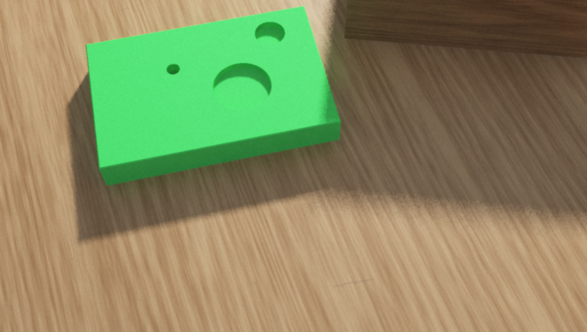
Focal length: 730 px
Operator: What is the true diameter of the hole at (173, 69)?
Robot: 0.6 centimetres
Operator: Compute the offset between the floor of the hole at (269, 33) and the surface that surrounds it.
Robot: 0.3 centimetres
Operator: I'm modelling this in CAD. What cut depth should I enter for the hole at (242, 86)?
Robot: 0.3 centimetres
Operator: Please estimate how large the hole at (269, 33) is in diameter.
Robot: 1.4 centimetres
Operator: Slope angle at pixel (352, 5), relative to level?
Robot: 90°
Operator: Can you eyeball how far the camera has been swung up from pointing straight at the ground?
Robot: 31°
